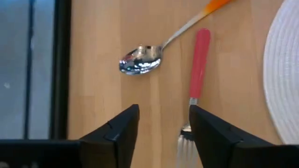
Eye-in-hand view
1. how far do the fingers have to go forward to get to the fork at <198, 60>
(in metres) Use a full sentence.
The gripper's remaining advance to be level with the fork at <198, 60> is 0.101 m.
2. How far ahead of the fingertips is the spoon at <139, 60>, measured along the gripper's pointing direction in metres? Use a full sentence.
Counting only the direction the gripper points, the spoon at <139, 60> is ahead of the jaw tips by 0.116 m.
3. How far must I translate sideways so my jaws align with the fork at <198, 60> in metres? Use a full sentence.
The lateral offset of the fork at <198, 60> from the gripper fingertips is 0.052 m to the right.
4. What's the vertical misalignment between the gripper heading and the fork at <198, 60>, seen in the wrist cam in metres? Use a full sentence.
Aligning the fingers with the fork at <198, 60>, as seen in the wrist camera, takes a vertical move of 0.018 m up.
